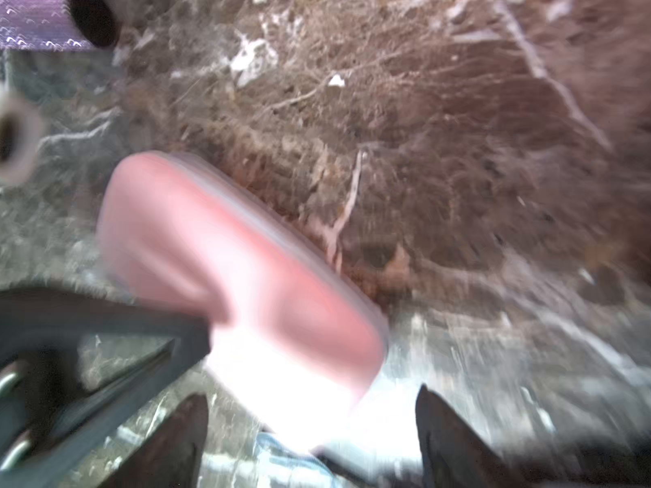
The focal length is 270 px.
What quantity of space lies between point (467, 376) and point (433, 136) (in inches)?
4.54

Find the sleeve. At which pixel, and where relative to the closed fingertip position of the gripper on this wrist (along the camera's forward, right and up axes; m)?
(242,271), offset (0.033, -0.034, 0.041)

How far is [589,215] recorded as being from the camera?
12.9cm

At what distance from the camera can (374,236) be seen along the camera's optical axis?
0.506 ft

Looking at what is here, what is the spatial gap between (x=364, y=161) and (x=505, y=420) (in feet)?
0.464

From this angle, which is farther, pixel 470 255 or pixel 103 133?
pixel 103 133

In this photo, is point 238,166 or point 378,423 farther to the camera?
point 238,166

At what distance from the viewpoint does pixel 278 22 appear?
0.553ft

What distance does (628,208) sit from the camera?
12.6cm

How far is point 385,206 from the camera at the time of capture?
6.00 inches

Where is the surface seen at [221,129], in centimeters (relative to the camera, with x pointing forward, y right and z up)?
(18.1, -7.0, 7.1)

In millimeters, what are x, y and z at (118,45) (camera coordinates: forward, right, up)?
(205, -161, 144)

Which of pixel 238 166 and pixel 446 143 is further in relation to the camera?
pixel 238 166

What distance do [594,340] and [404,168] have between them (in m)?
0.112

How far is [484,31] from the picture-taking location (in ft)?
0.457

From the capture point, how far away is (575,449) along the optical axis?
131mm

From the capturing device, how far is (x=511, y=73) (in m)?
0.137

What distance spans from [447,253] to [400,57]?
0.100 m
